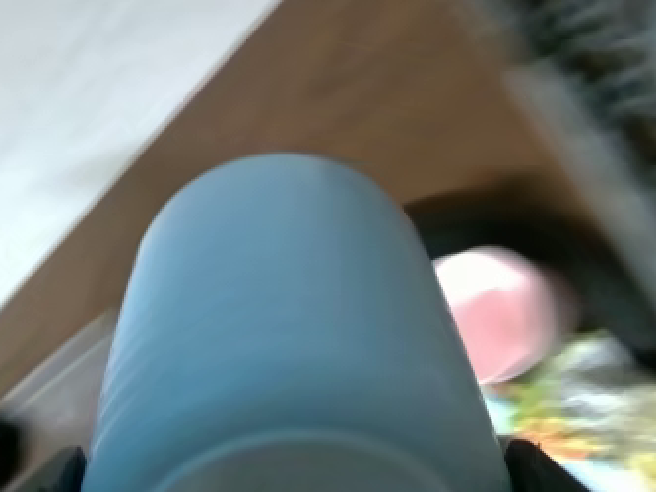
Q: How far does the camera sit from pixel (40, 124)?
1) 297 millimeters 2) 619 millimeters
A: 2) 619 millimeters
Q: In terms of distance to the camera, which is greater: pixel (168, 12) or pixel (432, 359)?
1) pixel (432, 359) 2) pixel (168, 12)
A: 2) pixel (168, 12)
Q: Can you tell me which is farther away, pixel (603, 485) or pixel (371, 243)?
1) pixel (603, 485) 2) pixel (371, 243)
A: 1) pixel (603, 485)
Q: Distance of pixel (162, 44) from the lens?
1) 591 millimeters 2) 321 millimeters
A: 1) 591 millimeters
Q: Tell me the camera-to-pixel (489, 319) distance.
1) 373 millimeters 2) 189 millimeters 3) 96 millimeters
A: 1) 373 millimeters
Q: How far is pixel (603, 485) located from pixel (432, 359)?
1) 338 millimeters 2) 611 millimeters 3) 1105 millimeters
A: 1) 338 millimeters
